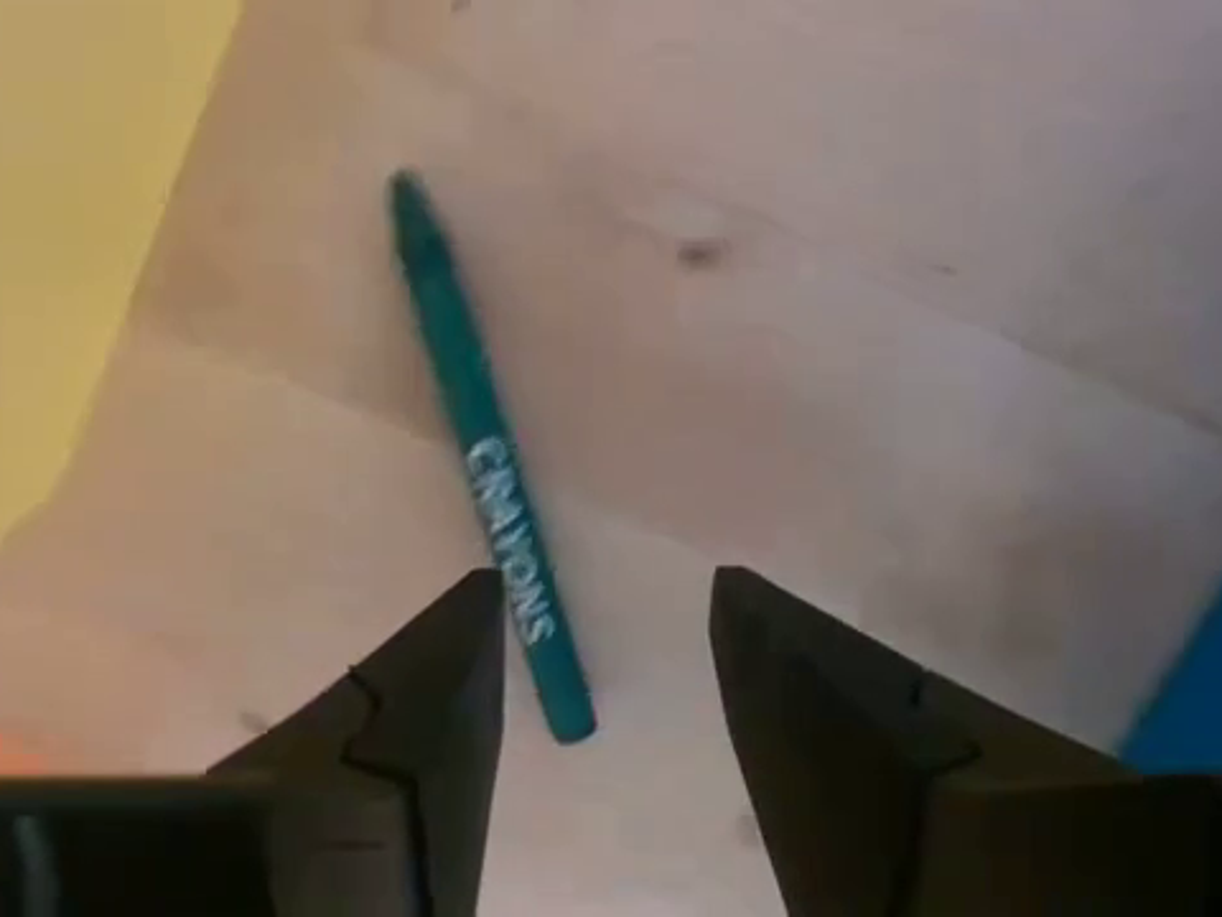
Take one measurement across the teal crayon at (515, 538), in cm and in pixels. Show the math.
Physical size ≈ 9.0 cm
Edges: (399, 175), (580, 740)
Size in the image = sqrt((580 - 399)^2 + (740 - 175)^2) = 593 px
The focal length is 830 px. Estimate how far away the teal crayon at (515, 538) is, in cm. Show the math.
Depth = focal length * physical size / size in the image = 830 * 9.0 / 593 = 12.6 cm
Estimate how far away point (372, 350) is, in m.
0.119
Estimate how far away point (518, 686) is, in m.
0.134
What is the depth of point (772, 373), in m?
0.121
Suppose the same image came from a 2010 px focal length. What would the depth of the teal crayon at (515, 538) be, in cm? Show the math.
Depth = focal length * physical size / size in the image = 2010 * 9.0 / 593 = 30.5 cm
